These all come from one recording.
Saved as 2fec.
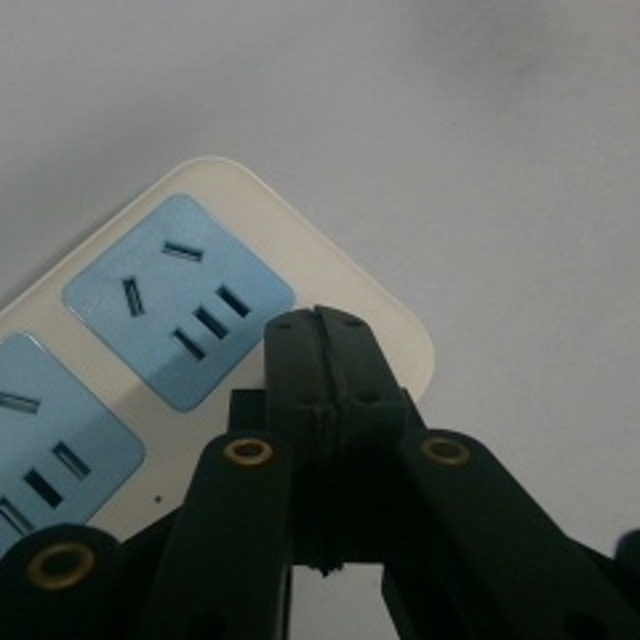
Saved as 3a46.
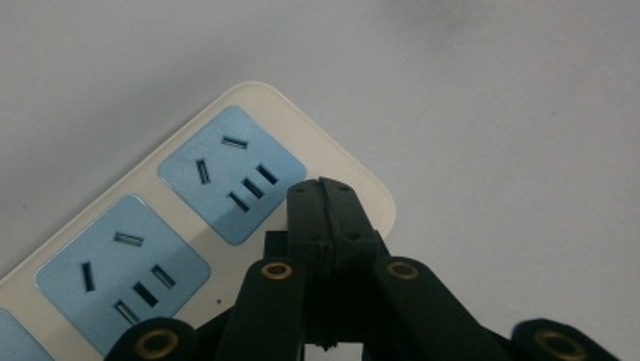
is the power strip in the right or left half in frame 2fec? left
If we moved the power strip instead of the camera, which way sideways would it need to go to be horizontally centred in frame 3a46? right
